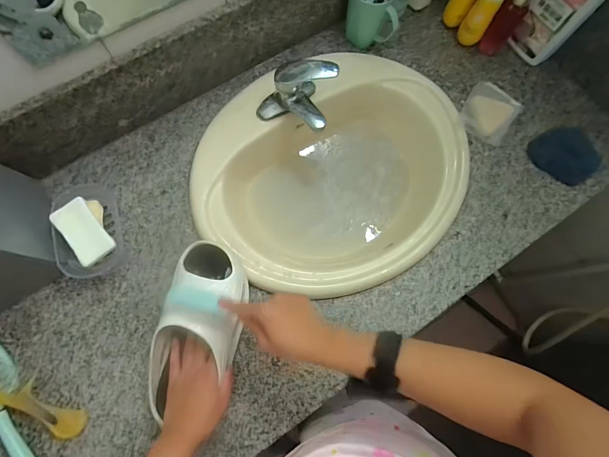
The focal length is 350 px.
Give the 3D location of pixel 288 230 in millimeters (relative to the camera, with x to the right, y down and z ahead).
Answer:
(-30, 3, 662)

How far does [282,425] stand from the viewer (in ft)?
1.752

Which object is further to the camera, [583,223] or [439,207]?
[583,223]

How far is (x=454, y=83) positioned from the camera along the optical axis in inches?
27.80

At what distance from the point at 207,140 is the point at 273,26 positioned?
24.2 centimetres

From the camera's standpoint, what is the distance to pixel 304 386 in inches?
21.79

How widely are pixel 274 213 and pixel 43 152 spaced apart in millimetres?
398

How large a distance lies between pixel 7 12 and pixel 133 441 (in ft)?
1.920

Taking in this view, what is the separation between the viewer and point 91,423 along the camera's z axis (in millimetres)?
520

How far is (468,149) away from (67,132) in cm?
69.7

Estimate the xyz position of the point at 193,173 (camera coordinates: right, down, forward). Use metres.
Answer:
(-0.199, -0.100, 0.625)

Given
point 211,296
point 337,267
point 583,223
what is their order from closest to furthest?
point 211,296
point 337,267
point 583,223

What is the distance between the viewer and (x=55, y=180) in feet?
2.010

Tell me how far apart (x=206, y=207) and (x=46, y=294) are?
0.962 feet

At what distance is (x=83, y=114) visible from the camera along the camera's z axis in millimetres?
555

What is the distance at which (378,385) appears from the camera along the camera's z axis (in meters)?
0.395

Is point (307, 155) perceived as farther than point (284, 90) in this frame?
Yes

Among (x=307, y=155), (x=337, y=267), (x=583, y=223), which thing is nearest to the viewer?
(x=337, y=267)

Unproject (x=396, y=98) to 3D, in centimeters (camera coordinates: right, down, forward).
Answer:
(18.4, -26.0, 69.5)

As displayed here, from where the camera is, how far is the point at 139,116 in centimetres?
62.9

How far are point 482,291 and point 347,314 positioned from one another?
3.592 ft

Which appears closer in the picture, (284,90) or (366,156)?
(284,90)

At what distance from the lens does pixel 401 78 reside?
2.250ft
